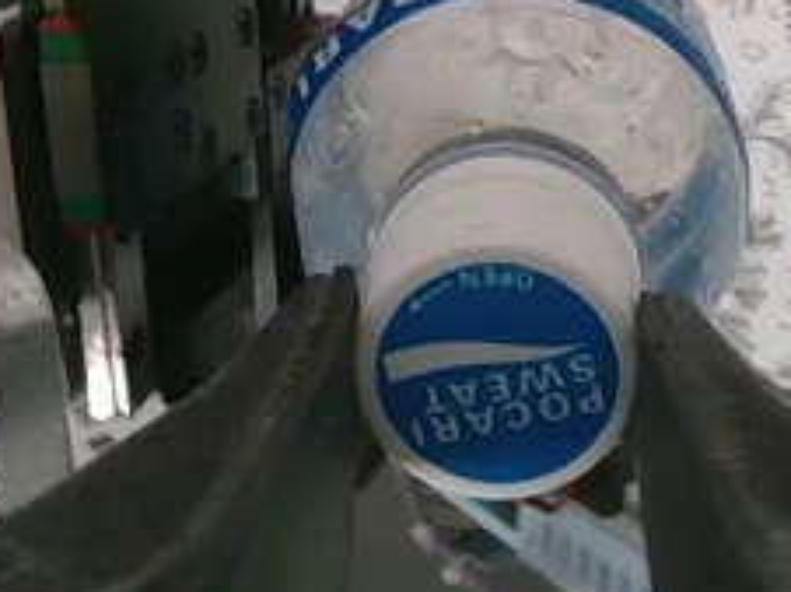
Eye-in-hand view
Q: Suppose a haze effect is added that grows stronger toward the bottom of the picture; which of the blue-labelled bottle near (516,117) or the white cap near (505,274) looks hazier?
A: the white cap
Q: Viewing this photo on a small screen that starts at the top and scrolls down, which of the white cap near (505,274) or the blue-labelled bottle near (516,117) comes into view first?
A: the blue-labelled bottle
